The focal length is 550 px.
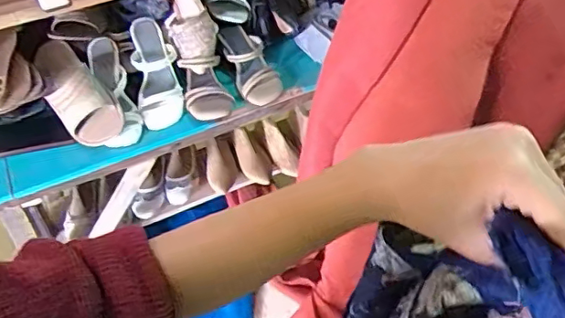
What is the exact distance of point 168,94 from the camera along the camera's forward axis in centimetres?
103.8

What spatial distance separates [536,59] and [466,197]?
2.090 ft

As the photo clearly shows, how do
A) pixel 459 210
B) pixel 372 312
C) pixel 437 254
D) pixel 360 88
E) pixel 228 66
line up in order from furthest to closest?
pixel 228 66 > pixel 360 88 > pixel 372 312 > pixel 437 254 > pixel 459 210

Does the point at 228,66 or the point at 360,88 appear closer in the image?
the point at 360,88

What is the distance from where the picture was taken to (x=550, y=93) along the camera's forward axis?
82.9cm

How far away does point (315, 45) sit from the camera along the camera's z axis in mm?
1099

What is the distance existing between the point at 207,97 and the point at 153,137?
0.126 metres

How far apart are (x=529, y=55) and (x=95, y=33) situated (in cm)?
77.9

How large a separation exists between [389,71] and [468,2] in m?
0.173

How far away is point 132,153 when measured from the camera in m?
1.005

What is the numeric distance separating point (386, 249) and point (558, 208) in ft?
0.436

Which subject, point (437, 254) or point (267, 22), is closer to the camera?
point (437, 254)

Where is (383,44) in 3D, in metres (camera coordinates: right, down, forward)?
(0.170, -0.193, 0.936)

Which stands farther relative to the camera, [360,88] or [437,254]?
[360,88]

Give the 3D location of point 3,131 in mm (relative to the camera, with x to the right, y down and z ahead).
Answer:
(-519, -52, 1031)

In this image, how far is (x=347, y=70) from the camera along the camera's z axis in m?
1.006

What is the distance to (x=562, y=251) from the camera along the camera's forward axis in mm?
255

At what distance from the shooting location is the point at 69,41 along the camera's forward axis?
1050 millimetres

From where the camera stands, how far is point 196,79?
1.038 metres

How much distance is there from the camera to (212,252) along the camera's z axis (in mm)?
375

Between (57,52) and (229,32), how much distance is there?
12.81 inches

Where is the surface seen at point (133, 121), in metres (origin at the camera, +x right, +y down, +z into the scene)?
(-0.272, -0.069, 1.016)

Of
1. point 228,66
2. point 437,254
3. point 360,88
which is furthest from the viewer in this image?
point 228,66
